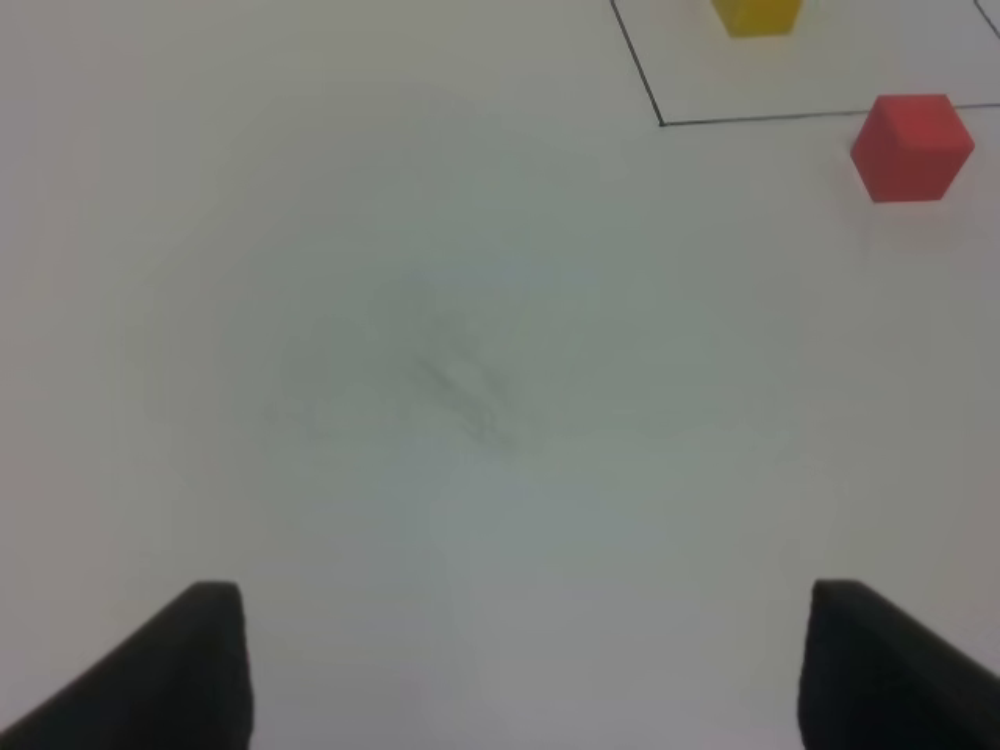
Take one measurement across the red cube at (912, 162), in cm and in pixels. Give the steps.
Real size: about 4.9 cm
Edges: (910, 96), (914, 201)
Apparent size = sqrt((914 - 910)^2 + (201 - 96)^2) = 105 px
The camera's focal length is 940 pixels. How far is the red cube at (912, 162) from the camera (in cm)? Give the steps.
Distance = focal length * real size / apparent size = 940 * 4.9 / 105 = 43.9 cm
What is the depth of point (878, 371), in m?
0.40
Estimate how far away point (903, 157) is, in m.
0.44
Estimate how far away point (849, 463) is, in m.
0.38
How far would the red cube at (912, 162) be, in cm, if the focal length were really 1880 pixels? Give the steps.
Distance = focal length * real size / apparent size = 1880 * 4.9 / 105 = 87.7 cm
